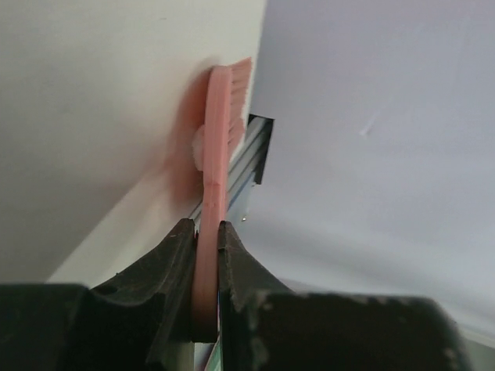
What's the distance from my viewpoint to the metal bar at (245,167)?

roughly 0.330 meters

